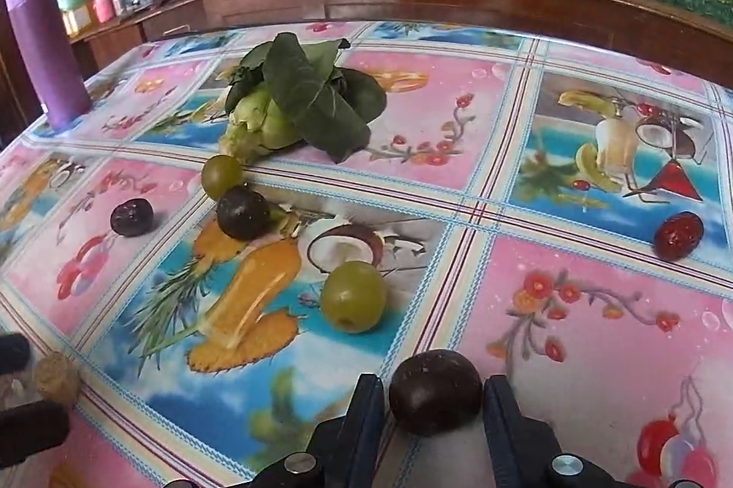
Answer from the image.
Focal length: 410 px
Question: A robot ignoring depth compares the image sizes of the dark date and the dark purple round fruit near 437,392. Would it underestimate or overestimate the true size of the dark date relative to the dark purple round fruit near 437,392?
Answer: underestimate

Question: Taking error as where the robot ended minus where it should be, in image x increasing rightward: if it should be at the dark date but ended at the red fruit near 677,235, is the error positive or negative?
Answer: positive

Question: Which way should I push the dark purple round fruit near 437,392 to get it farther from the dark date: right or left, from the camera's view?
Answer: right

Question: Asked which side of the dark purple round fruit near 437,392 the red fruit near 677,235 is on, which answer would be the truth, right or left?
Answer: right

